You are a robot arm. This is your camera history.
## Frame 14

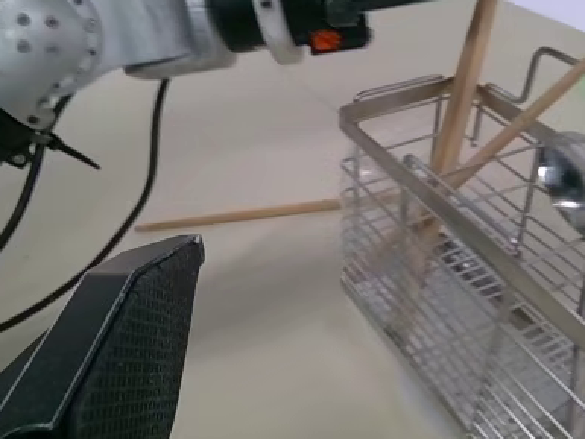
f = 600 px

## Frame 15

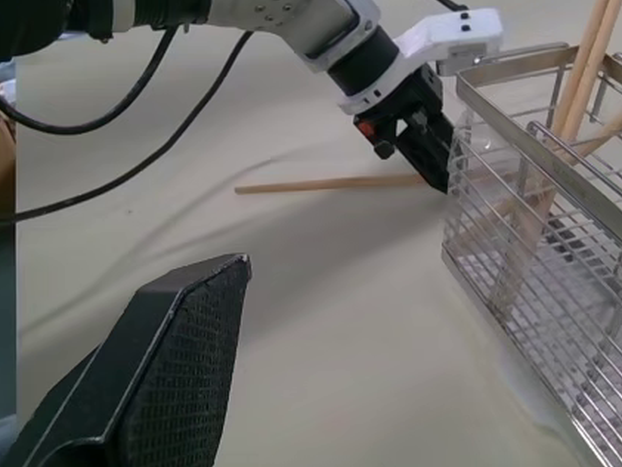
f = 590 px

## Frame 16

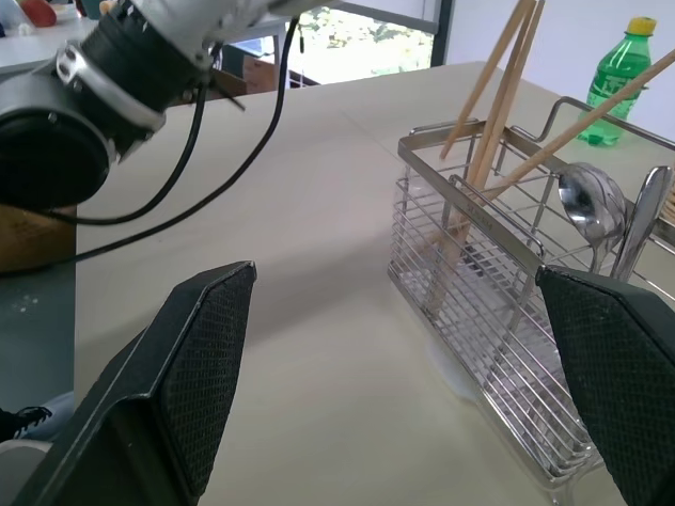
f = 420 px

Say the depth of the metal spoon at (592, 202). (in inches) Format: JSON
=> {"value_in": 8.3}
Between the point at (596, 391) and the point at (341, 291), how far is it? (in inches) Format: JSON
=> {"value_in": 11.4}
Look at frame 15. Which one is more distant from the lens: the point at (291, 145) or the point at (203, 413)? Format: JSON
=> {"value": "point at (291, 145)"}
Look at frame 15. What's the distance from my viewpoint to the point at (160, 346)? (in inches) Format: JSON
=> {"value_in": 2.7}
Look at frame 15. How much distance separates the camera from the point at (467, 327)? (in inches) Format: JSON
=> {"value_in": 13.1}
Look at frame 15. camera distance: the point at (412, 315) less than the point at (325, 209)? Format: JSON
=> {"value": true}
